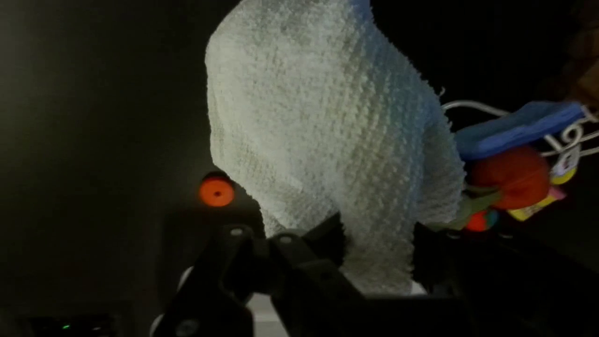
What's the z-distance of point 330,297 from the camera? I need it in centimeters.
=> 8.4 centimetres.
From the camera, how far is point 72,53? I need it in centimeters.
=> 29.6 centimetres.
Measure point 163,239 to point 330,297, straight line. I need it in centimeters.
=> 38.0 centimetres.
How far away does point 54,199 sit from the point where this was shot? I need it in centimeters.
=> 37.0 centimetres.
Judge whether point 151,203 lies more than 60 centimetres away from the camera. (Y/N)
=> N.
